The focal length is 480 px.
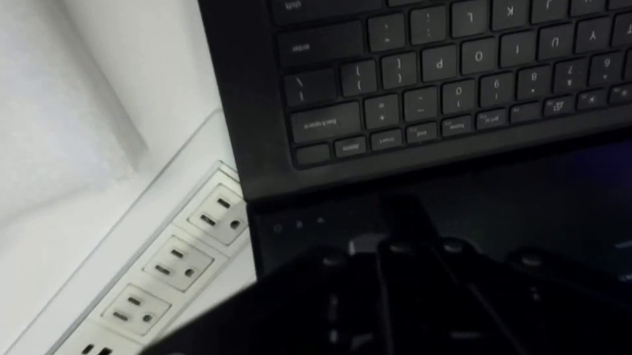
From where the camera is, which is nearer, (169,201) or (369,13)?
(369,13)

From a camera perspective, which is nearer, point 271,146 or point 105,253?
point 271,146

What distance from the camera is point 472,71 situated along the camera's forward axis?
22.3 cm

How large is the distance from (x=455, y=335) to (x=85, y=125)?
16.0 cm

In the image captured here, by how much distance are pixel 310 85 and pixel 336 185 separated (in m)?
0.055

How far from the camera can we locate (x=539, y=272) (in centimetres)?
11.6

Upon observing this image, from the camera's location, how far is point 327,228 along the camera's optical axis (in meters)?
0.230

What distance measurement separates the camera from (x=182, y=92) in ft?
0.711

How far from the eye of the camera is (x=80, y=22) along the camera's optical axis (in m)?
0.197

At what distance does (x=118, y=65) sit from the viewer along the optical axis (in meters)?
0.207

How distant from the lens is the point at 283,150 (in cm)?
22.4

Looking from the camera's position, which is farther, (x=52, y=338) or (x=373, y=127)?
(x=52, y=338)

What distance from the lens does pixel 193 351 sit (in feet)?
0.292

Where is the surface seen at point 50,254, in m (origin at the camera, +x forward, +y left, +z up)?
(0.240, 0.135, -0.039)

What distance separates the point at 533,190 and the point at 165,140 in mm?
184

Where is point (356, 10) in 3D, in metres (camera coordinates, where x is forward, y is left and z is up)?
(0.201, -0.017, 0.071)

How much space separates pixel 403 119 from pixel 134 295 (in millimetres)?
170

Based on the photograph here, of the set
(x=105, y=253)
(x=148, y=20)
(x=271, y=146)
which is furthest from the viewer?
(x=105, y=253)

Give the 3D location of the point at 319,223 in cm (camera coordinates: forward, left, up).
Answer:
(23.1, -0.2, -2.3)

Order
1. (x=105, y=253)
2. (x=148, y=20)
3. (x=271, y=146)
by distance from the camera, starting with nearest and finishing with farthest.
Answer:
(x=148, y=20)
(x=271, y=146)
(x=105, y=253)

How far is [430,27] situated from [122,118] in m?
0.141

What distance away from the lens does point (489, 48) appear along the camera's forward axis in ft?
0.718

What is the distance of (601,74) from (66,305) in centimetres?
29.9
